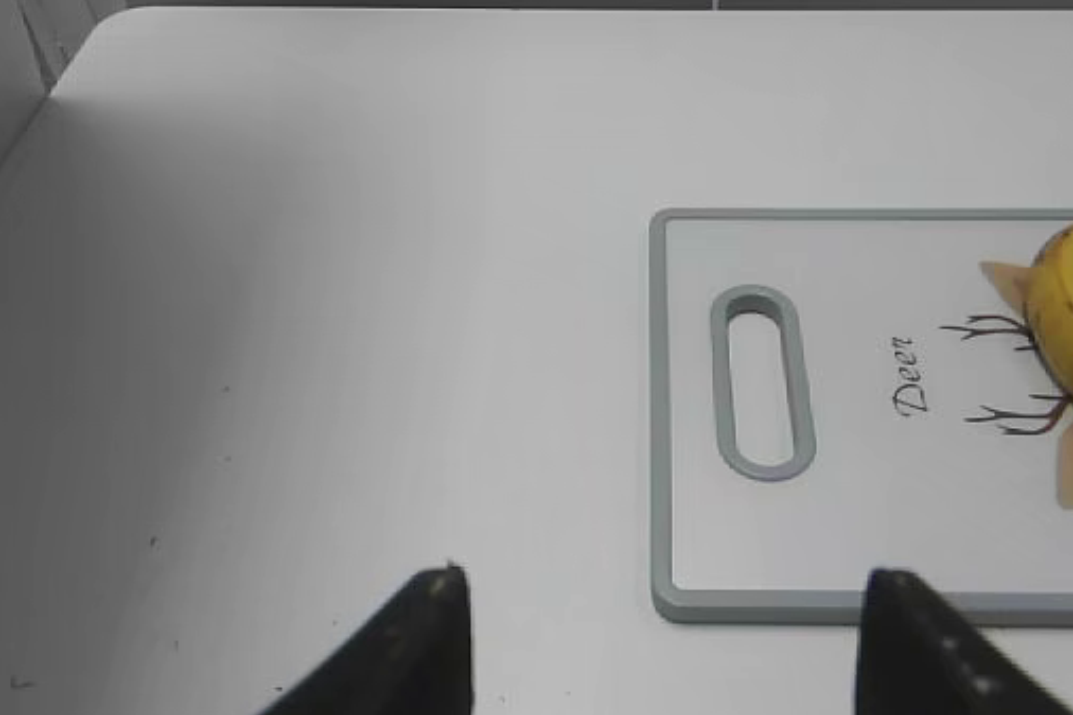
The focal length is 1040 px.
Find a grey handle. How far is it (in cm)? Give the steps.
Position in the image: (734, 302)
Edges: (713, 388), (806, 378)
Size in the image = sqrt((806 - 713)^2 + (388 - 378)^2) = 94 px
True size ≈ 4.1 cm
Distance from the camera = focal length * true size / size in the image = 1040 * 4.1 / 94 = 45.4 cm
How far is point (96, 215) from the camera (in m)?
0.547
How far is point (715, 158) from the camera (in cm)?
57.5
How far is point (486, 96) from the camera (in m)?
0.617
